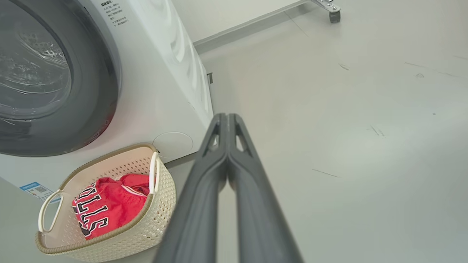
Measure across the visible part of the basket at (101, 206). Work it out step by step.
Actual size ≈ 25.2 cm
Edge pixels: (85, 164), (122, 257)
Size in the image = sqrt((122 - 85)^2 + (257 - 164)^2) = 100 px
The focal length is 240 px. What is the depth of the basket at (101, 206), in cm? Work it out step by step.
Distance from the camera = focal length * actual size / size in the image = 240 * 25.2 / 100 = 60.5 cm
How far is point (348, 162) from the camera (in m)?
0.516
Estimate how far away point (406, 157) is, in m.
0.475
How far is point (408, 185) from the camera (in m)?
0.438
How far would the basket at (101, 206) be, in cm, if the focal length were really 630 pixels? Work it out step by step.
Distance from the camera = focal length * actual size / size in the image = 630 * 25.2 / 100 = 158.8 cm
